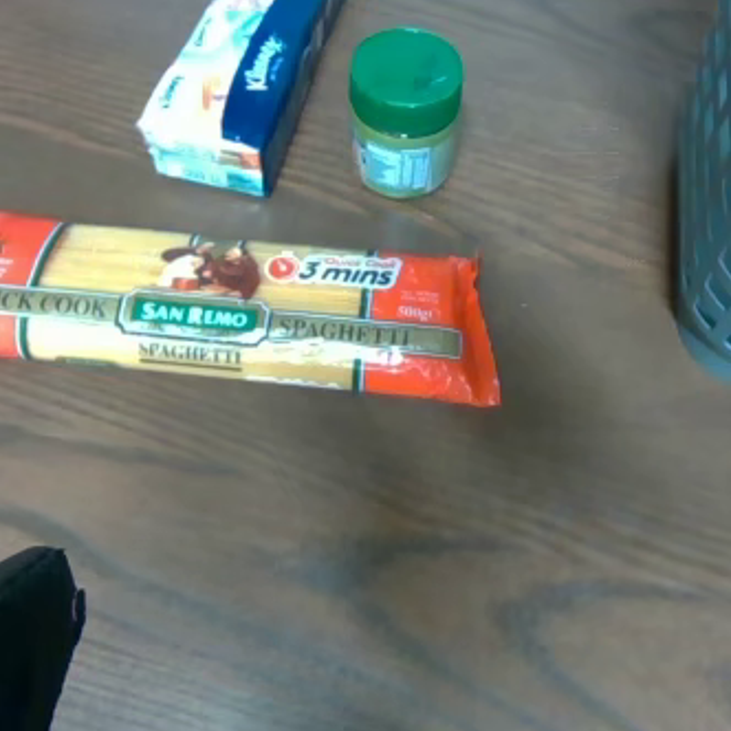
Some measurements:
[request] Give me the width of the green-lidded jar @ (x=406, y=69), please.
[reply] about 6.0 cm
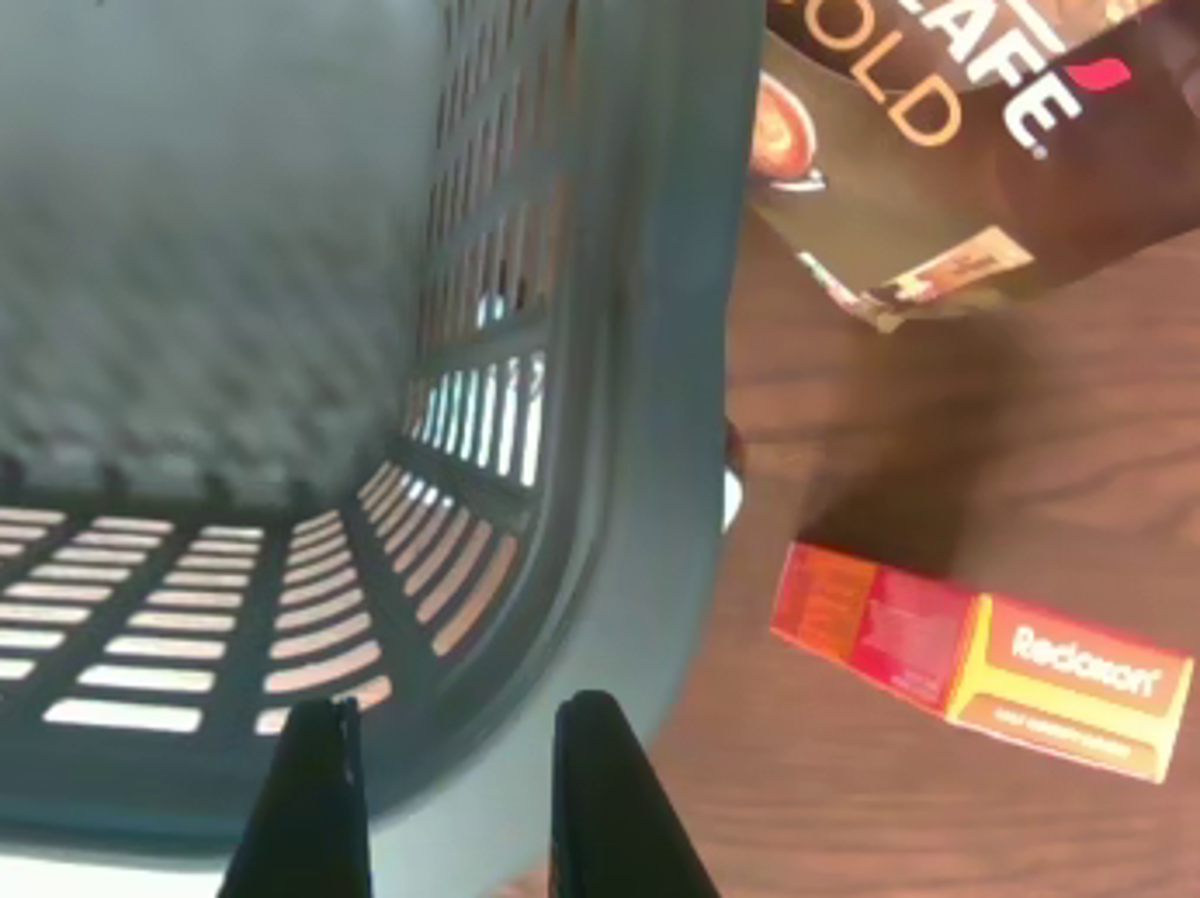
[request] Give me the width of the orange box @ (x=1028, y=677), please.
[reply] about 3.6 cm
